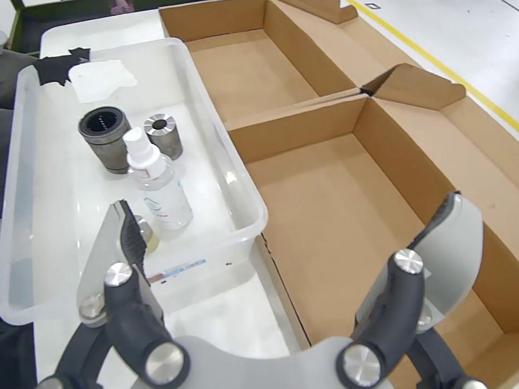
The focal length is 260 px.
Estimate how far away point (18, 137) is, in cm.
24.1
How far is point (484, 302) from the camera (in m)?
0.283
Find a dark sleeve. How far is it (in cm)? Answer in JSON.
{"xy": [100, 140], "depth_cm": 29.0}
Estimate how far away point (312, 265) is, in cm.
29.5
